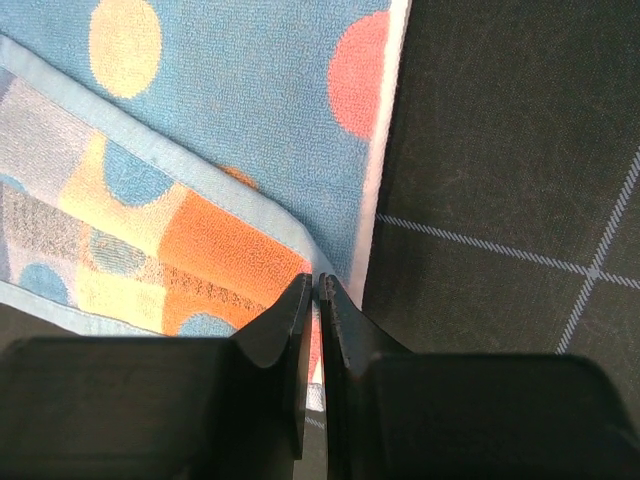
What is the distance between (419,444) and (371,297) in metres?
0.143

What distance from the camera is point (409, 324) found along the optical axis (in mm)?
169

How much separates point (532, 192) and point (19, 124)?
247 millimetres

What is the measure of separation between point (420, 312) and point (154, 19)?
0.572 feet

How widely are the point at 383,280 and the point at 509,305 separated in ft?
0.167

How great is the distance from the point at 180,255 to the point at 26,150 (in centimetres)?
10.6

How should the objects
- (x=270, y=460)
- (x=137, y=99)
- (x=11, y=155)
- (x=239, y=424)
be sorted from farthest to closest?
(x=11, y=155) → (x=137, y=99) → (x=270, y=460) → (x=239, y=424)

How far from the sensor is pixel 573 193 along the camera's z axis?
0.460 feet

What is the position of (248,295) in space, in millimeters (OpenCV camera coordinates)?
(-34, 26, 182)

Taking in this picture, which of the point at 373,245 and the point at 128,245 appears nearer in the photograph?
the point at 373,245

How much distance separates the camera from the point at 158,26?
0.173m

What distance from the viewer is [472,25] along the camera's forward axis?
14.1 cm

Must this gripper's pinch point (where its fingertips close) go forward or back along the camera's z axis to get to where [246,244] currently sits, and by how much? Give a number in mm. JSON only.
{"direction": "forward", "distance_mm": 24}

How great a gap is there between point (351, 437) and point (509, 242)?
116 millimetres

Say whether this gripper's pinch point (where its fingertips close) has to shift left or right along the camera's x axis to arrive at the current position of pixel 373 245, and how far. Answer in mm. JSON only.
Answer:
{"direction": "right", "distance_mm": 25}

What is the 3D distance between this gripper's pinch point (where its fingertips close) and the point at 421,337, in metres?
0.055

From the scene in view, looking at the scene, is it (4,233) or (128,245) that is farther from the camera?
(4,233)

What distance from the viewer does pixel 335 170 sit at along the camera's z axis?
0.513 feet

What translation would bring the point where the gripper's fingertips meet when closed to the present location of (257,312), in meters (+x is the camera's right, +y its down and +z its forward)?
(-0.028, 0.017, 0.038)

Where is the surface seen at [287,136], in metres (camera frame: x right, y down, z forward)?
(-0.014, -0.042, 0.160)

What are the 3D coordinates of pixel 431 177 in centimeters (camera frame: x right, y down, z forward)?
(4.4, -2.5, 15.5)

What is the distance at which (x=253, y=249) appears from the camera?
0.173 m

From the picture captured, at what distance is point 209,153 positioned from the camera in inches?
6.86

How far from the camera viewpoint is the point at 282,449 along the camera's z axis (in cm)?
7.6

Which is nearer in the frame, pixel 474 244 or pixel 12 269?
pixel 474 244

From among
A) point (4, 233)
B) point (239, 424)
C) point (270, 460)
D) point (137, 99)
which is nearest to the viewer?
point (239, 424)

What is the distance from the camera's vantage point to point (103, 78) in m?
0.187
